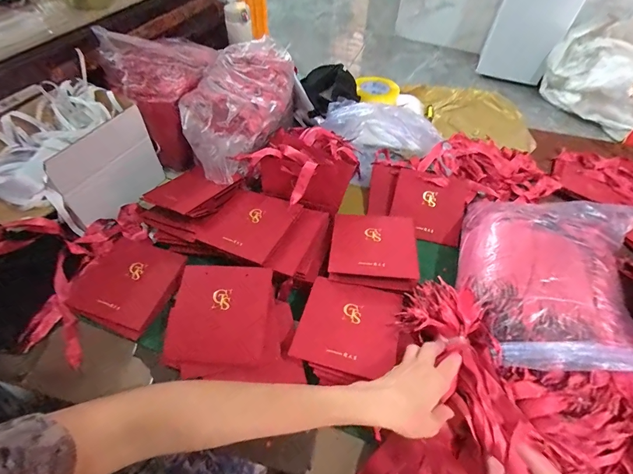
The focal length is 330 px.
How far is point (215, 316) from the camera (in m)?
0.485
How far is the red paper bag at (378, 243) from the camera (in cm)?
56.1
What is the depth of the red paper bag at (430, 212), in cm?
67.6
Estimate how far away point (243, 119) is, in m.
0.619
